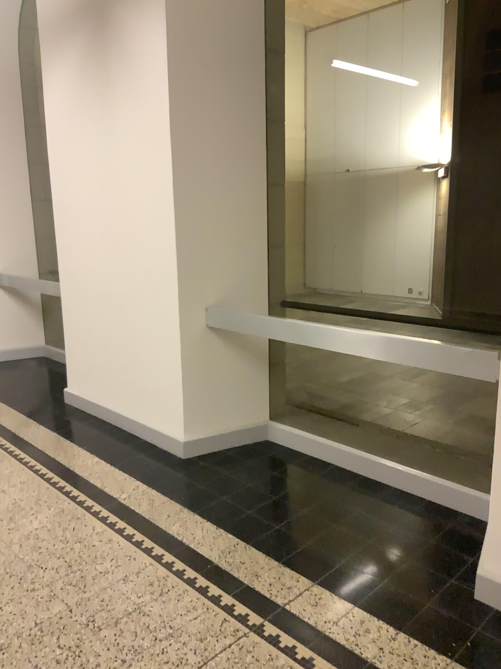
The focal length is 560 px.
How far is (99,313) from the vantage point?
4145mm

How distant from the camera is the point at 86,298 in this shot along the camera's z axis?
424 cm

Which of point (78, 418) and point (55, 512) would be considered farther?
point (78, 418)

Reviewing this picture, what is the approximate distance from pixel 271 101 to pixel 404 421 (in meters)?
2.39

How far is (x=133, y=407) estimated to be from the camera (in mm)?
3963

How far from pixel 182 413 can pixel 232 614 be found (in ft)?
5.03

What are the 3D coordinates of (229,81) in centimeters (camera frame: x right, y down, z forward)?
(-12, -146, 332)

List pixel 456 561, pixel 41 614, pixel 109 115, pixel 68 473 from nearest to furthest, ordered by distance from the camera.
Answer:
pixel 41 614, pixel 456 561, pixel 68 473, pixel 109 115

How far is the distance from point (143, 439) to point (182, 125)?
6.71 ft

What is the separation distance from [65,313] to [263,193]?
1951 mm

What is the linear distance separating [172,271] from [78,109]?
149 cm

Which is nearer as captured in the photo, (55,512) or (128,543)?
(128,543)

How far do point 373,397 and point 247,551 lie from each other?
2.36 meters

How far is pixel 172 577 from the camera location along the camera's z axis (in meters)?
2.37

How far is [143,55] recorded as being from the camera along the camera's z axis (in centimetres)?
329

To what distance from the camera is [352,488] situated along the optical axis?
3.09m

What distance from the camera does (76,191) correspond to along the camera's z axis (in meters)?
4.12

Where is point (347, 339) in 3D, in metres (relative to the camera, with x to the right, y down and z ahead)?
(0.48, 0.06, 2.72)

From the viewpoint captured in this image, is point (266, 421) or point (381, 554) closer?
point (381, 554)

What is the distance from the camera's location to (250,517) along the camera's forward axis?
9.23 ft

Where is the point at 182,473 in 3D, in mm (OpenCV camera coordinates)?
(-396, 864, 3309)

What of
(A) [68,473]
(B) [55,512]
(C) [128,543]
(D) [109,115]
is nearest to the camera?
(C) [128,543]

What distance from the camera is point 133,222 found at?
3646mm
